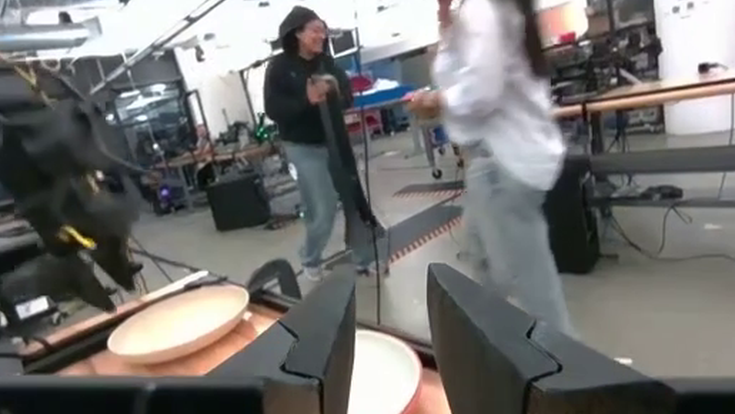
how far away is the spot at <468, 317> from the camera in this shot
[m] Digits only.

0.079

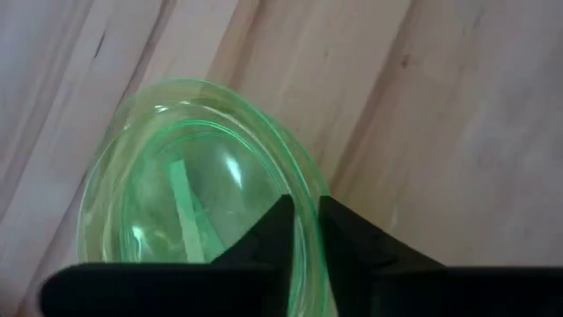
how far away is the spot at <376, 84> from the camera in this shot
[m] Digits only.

0.137

